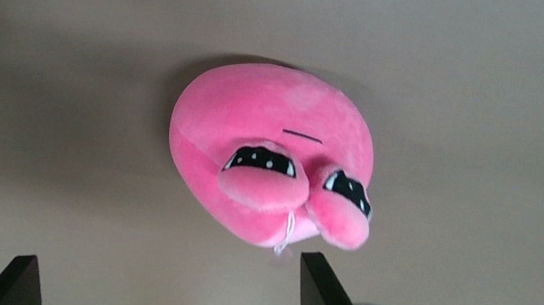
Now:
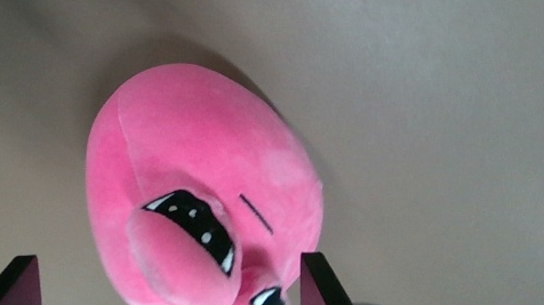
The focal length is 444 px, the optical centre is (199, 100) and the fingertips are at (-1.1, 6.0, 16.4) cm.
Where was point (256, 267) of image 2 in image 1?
[318, 167]
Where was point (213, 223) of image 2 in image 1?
[271, 155]
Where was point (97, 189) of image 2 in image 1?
[195, 184]
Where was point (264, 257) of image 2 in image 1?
[323, 159]
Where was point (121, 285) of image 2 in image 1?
[249, 236]
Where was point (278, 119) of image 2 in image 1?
[283, 68]
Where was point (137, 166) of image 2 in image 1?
[208, 152]
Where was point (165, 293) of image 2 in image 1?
[259, 206]
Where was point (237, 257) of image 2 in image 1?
[296, 165]
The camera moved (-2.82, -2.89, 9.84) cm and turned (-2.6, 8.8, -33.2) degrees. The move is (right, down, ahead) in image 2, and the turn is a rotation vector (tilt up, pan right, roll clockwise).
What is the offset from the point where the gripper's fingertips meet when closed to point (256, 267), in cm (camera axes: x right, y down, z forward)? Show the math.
In image 1: (318, 167)
Lens distortion: small
With the camera's turn undone = (318, 167) rotated by (2.6, -8.8, 33.2) degrees = (202, 180)
Shift in y = 180 - 267 = -87 px
Pixels from centre = 180 - 100 = 80 px
Depth = (focal length * move down - pixels from centre * move ahead) / shift = (444 * (-2.89) - 80 * 9.84) / (-87) = (-1283.16 - 787.2) / (-87) = -2070.36 / (-87) = 23.8 cm
Right of the camera ≈ 3.1 cm
Down from the camera ≈ 9.1 cm
From the fingertips = (right, down, depth) - fingertips = (3.1, 9.1, 23.8) - (-1.1, 6.0, 16.4) = (4.2, 3.1, 7.4) cm
Between the fingers? no
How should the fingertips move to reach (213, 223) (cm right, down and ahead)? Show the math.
In image 1: (271, 155)
Lens distortion: small
With the camera's turn undone = (271, 155) rotated by (2.6, -8.8, 33.2) degrees = (170, 146)
Shift in y = 146 - 223 = -77 px
Pixels from centre = 146 - 100 = 46 px
Depth = (focal length * move down - pixels from centre * move ahead) / shift = (444 * (-2.89) - 46 * 9.84) / (-77) = (-1283.16 - 452.64) / (-77) = -1735.8 / (-77) = 22.5 cm
Right of the camera = (x - centre x) * depth / focal length = (213 - 199) * 22.5 / 444 = 0.7 cm
Down from the camera = (y - centre y) * depth / focal length = (223 - 100) * 22.5 / 444 = 6.2 cm
From the fingertips = (right, down, depth) - fingertips = (0.7, 6.2, 22.5) - (-1.1, 6.0, 16.4) = (1.8, 0.2, 6.1) cm
Between the fingers? no
